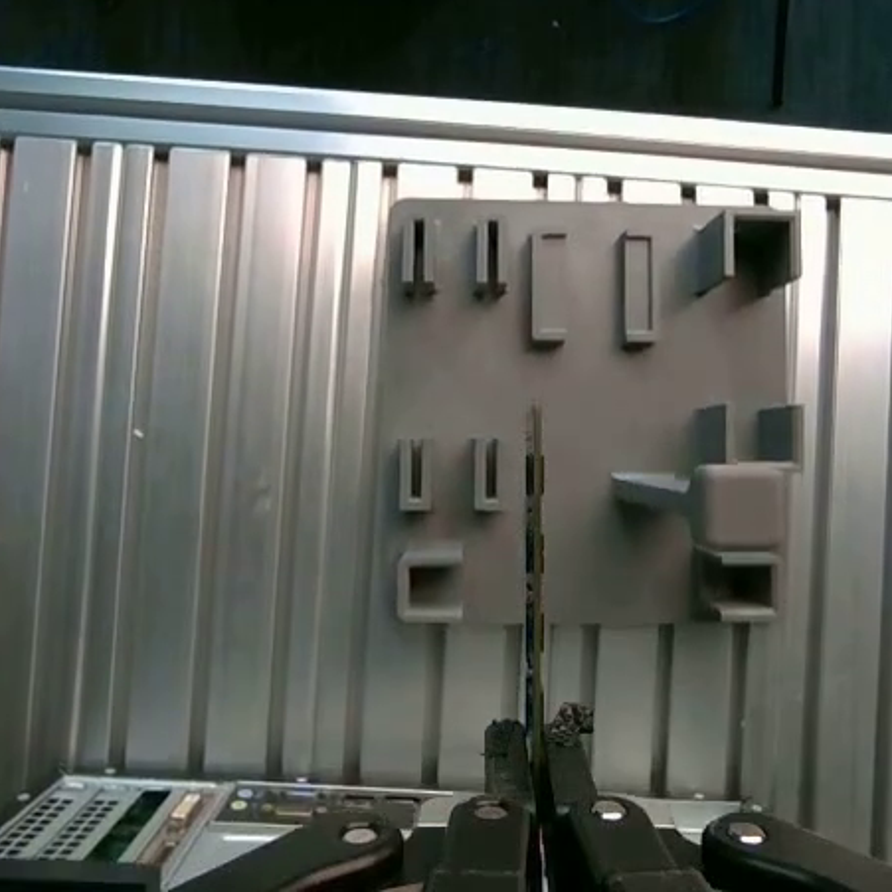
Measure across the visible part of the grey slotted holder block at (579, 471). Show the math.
Real size ~ 21.4 cm
Edges: (577, 622), (585, 204)
Size in pixels = sqrt((585 - 577)**2 + (622 - 204)**2) = 418 px
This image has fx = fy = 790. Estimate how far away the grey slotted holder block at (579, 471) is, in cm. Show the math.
Depth = focal length * real size / size in pixels = 790 * 21.4 / 418 = 40.4 cm
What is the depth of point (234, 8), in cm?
123.7
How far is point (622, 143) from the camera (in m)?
0.417
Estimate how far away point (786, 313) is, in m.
0.409
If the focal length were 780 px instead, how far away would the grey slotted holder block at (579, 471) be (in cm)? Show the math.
Depth = focal length * real size / size in pixels = 780 * 21.4 / 418 = 39.9 cm
